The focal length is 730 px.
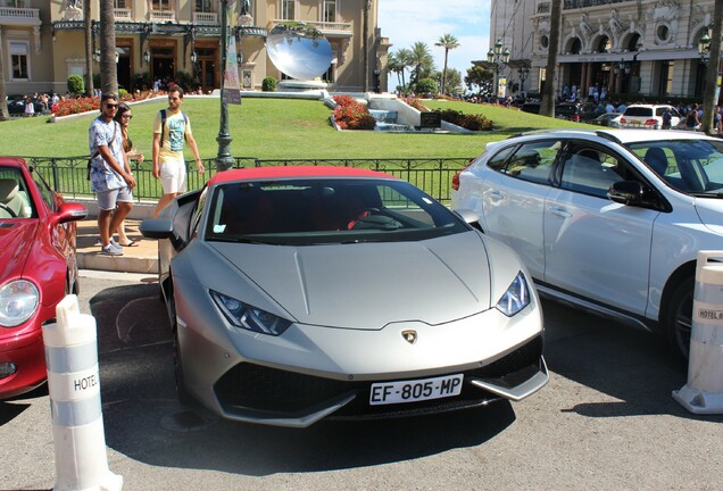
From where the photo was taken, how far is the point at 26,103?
4516 cm

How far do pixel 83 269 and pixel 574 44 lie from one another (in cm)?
7097

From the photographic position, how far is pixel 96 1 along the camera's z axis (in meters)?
53.9

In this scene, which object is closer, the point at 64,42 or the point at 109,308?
the point at 109,308

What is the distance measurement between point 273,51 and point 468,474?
38500 millimetres

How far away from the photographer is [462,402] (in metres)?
3.72

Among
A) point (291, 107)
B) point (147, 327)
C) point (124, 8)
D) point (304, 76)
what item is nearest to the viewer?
point (147, 327)

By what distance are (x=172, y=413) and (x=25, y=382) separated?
2.78ft

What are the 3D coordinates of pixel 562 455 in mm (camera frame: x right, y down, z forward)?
(1049, 1097, 3834)

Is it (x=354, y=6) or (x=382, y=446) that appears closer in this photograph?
(x=382, y=446)

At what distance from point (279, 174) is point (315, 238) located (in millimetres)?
1000

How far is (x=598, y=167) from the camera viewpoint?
5.96 m

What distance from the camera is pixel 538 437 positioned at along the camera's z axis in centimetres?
405

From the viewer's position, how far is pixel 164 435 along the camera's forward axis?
13.4 feet

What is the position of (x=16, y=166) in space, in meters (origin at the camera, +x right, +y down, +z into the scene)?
(-2.77, -0.63, 5.89)

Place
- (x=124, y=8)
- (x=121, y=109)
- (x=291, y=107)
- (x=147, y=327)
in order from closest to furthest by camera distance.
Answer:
(x=147, y=327) → (x=121, y=109) → (x=291, y=107) → (x=124, y=8)

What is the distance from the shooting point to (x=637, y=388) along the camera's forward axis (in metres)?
4.79

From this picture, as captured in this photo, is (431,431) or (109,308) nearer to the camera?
(431,431)

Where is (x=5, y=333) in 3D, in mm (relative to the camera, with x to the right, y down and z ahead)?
(-2014, 498, 4145)

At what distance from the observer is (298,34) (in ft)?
132

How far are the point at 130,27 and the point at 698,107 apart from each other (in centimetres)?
3893

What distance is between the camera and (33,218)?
18.1ft

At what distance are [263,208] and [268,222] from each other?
14 centimetres
